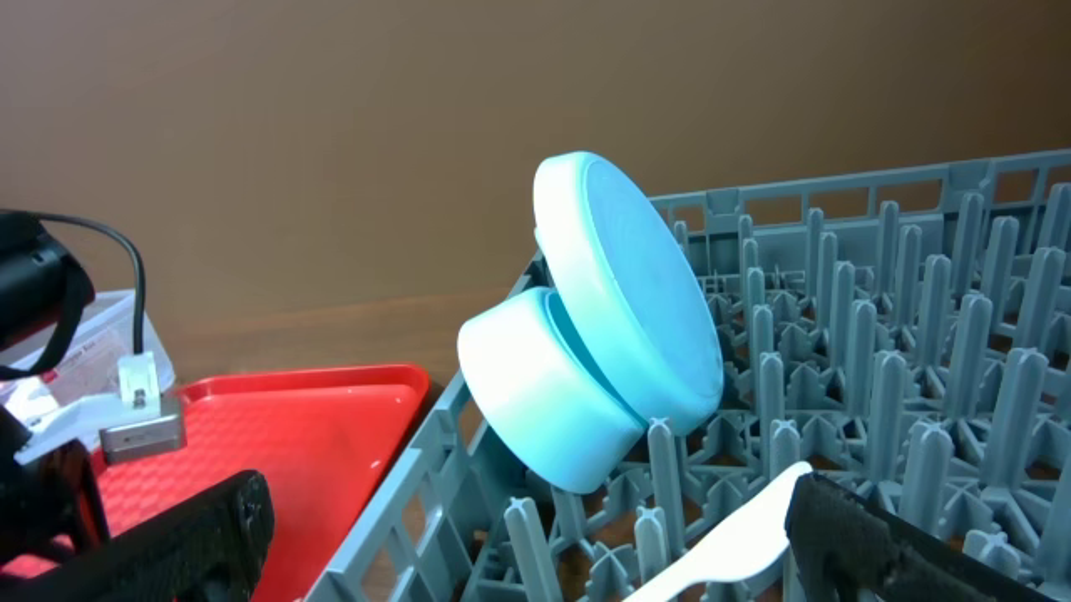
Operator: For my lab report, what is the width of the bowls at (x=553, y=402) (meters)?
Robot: about 0.053 m
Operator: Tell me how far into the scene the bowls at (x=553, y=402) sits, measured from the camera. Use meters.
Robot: about 0.260 m
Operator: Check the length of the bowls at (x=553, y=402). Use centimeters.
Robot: about 10.7 cm
